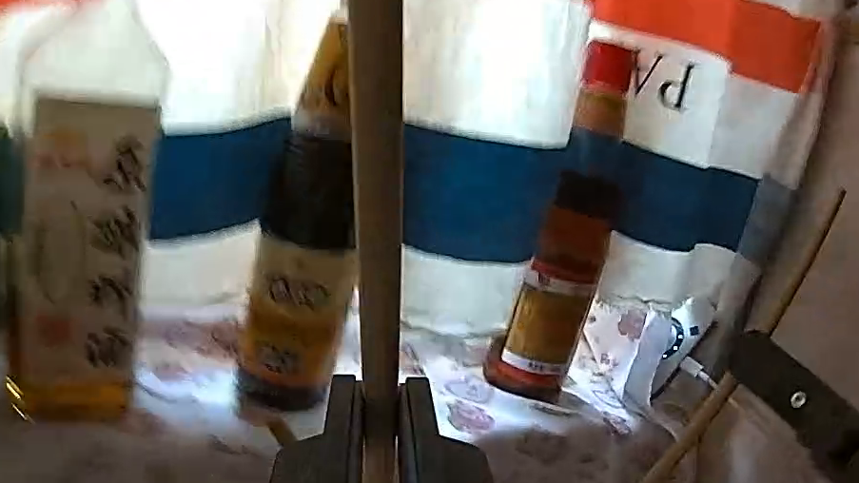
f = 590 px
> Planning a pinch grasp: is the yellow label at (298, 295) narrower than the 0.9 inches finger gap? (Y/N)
N
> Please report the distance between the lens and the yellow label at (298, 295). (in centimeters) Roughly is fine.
30 centimeters
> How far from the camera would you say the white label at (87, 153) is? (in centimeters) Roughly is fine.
22 centimeters
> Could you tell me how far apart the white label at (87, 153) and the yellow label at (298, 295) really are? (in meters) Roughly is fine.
0.13 meters
